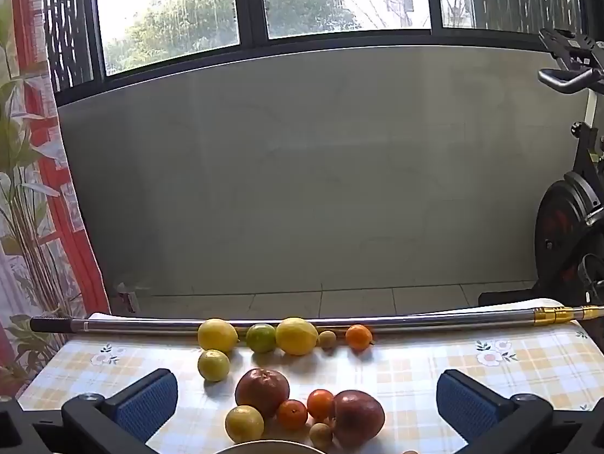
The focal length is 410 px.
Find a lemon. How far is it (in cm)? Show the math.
Pixel: (296, 334)
Endpoints: (276, 336), (318, 336)
Apparent size = 318 - 276 = 42 px
Physical size ~ 6.2 cm
Distance = focal length * physical size / apparent size = 410 * 6.2 / 42 = 60.5 cm
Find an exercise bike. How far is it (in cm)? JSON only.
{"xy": [578, 241], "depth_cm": 104.8}
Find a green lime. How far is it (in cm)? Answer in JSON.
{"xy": [260, 334], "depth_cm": 61.4}
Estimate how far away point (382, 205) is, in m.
1.567
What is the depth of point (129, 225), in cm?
173.9
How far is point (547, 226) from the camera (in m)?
1.296
